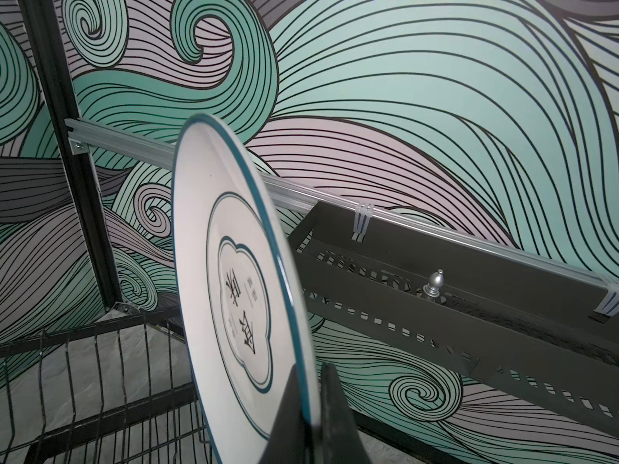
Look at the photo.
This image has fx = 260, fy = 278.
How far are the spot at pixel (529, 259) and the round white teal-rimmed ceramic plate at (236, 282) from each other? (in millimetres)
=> They're about 320 mm apart.
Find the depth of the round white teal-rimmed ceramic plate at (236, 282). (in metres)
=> I'd estimate 0.165 m.
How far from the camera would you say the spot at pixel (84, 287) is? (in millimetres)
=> About 596 mm.
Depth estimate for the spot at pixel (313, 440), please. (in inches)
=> Roughly 2.5 in.
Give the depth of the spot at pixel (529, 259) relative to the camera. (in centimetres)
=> Roughly 29.3 cm from the viewpoint.
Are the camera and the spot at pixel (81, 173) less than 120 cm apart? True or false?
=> true
